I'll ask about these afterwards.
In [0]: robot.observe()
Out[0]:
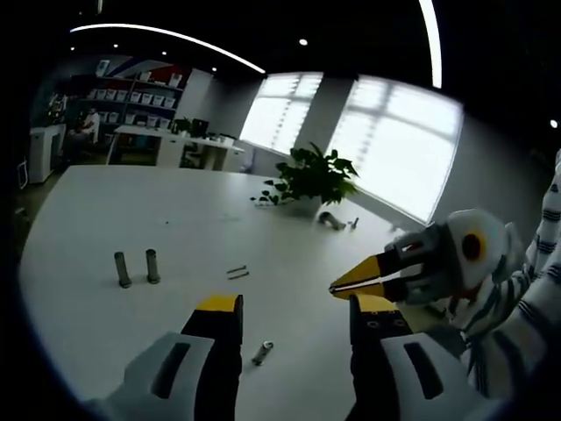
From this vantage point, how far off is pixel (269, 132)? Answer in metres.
3.46 m

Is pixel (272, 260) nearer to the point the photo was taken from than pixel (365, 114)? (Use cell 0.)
yes

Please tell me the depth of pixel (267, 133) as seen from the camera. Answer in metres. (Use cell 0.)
3.48 m

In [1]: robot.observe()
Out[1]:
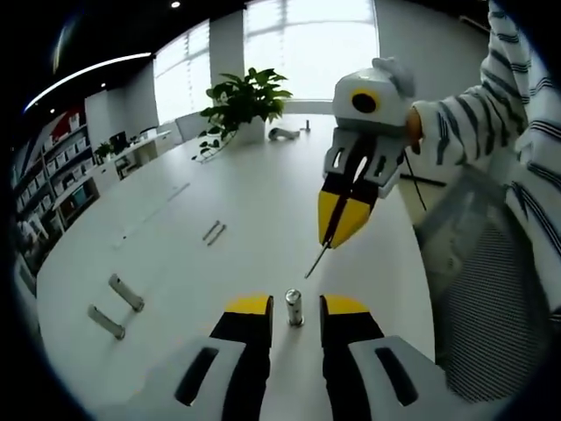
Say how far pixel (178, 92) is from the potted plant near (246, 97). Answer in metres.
3.15 m

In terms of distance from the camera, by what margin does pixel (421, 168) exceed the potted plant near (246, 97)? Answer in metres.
1.33 m

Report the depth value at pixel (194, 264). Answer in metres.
0.25 m

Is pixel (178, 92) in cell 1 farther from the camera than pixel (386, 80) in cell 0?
yes

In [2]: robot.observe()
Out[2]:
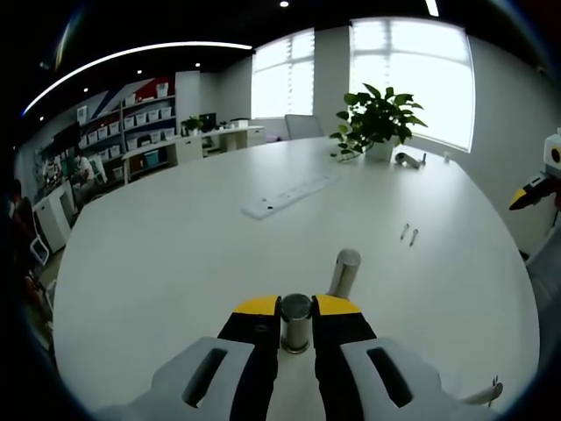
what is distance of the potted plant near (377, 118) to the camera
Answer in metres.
0.65 m

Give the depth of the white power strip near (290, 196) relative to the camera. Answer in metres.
0.39 m

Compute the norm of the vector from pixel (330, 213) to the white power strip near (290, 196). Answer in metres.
0.10 m

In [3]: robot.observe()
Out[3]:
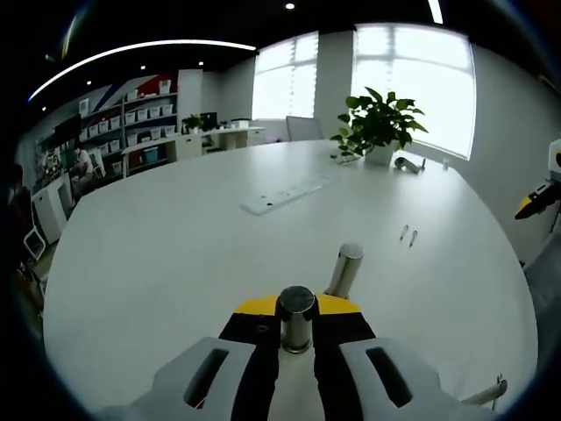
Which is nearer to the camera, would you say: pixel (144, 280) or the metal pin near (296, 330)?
the metal pin near (296, 330)

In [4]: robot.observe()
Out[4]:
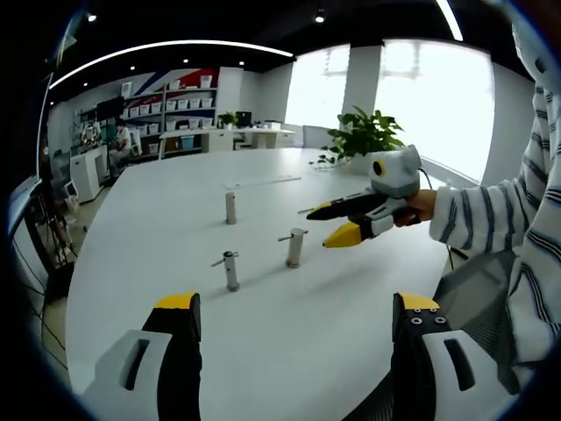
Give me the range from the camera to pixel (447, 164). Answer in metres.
1.66 m

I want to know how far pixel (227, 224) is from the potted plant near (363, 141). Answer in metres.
0.76 m

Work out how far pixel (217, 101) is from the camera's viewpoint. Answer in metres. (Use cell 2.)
4.23 m

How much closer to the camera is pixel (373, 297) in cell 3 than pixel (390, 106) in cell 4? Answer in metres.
1.89 m

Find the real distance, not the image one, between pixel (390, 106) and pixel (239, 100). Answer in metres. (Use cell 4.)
4.11 m

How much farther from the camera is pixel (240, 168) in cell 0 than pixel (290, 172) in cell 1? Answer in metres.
2.76 m

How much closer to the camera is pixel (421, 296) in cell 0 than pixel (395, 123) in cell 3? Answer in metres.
0.53 m

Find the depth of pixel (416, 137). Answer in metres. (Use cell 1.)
0.20 m

